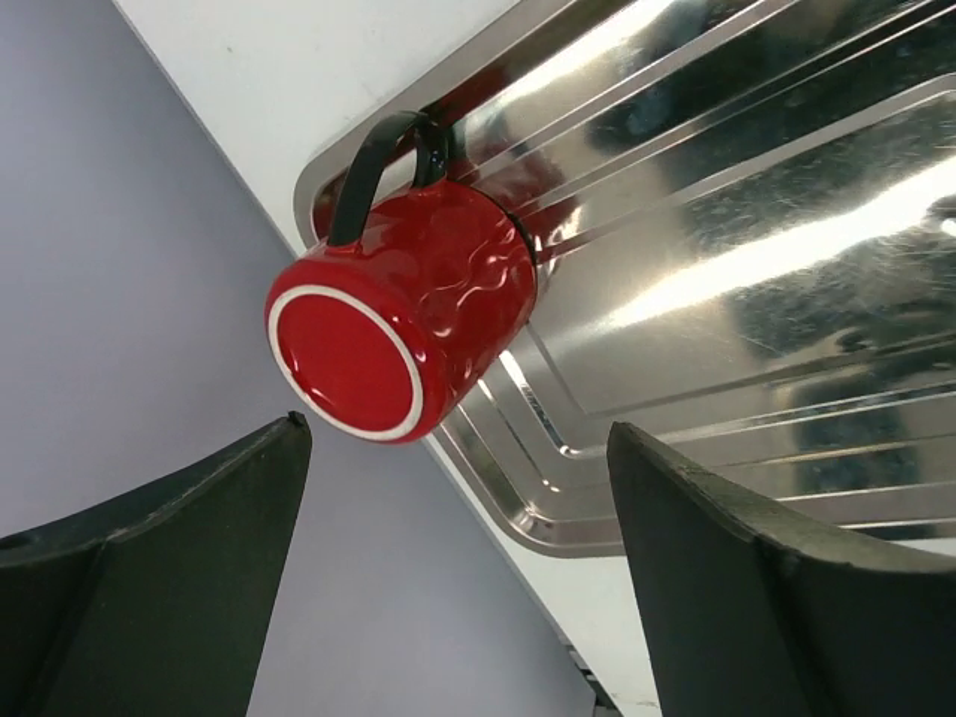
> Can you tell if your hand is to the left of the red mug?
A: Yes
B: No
B
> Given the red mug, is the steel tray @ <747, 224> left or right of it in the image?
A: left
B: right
B
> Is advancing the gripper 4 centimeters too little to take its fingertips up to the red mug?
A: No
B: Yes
B
